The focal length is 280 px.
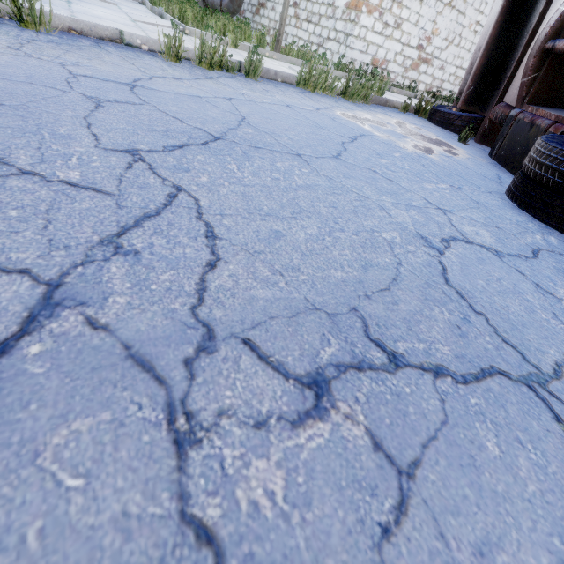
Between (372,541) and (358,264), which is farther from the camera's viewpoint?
(358,264)

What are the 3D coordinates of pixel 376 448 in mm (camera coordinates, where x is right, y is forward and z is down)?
(233, 693, 408)

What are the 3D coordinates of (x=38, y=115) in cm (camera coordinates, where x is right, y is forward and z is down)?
(-132, 152, -90)

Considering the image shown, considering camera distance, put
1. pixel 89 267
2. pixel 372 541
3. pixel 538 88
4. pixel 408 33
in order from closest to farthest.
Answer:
pixel 372 541
pixel 89 267
pixel 538 88
pixel 408 33

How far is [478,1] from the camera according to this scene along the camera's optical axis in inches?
358

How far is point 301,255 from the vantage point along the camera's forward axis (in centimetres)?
121

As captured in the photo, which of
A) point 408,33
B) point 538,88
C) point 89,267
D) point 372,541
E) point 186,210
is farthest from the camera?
point 408,33

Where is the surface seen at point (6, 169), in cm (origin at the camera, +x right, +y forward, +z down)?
(-109, 111, -44)

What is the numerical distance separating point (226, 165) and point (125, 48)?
10.1ft

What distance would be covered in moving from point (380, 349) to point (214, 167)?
1317 mm

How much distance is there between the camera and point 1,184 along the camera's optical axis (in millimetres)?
1039

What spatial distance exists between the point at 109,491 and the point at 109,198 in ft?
3.40

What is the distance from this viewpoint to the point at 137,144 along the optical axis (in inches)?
61.9

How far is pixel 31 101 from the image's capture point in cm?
162

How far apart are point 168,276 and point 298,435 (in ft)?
2.03

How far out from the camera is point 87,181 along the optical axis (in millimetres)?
1196

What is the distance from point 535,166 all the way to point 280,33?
7.32 metres

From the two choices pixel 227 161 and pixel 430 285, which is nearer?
pixel 430 285

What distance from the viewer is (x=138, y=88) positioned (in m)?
2.35

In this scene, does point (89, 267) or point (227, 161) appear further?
point (227, 161)

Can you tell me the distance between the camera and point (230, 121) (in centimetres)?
235

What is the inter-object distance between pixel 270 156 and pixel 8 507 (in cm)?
200

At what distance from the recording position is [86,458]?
1.76 ft
